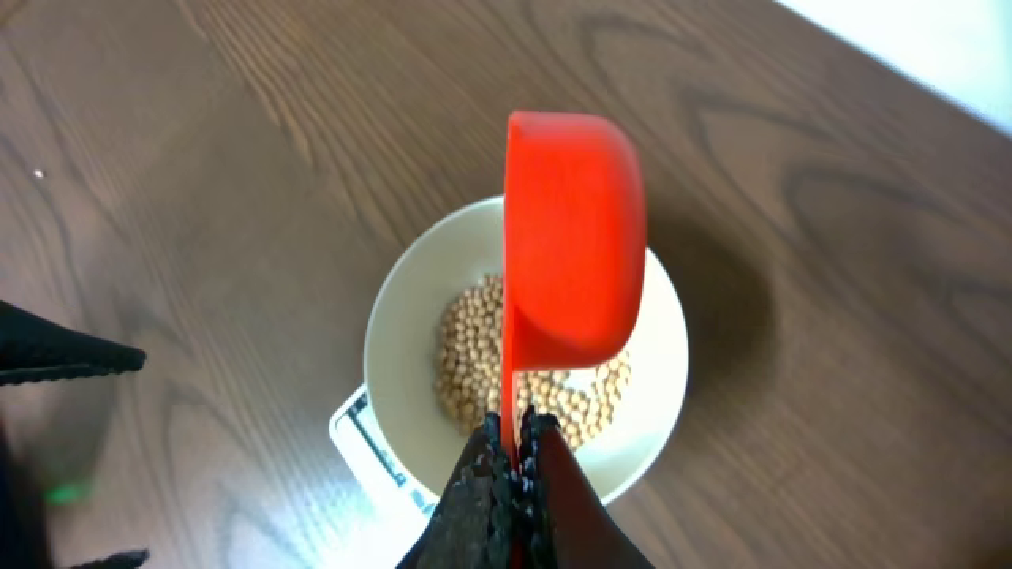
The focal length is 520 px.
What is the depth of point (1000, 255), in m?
0.306
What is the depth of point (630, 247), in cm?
9.6
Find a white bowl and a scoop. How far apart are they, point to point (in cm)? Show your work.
White bowl: pixel (454, 253), depth ~ 30.6 cm
Scoop: pixel (574, 223), depth ~ 9.5 cm
Offset across the image ~ 4.2 cm
Depth offset = 30.6 - 9.5 = 21.1 cm
Straight-line distance = sqrt(offset across the image**2 + depth offset**2) = sqrt(4.2**2 + 21.1**2) = 21.5 cm
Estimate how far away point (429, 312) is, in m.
0.316
